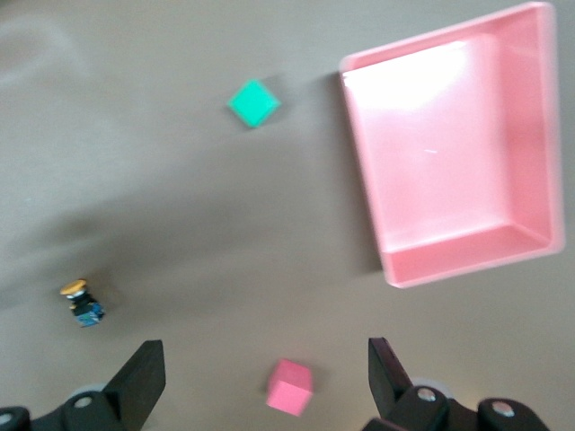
- the tray located at 449,260 offset from gripper (L/R) (inches; positive means right): 10.1
- the tray located at 449,260 forward distance from tips along the tool axis (inches): 13.9
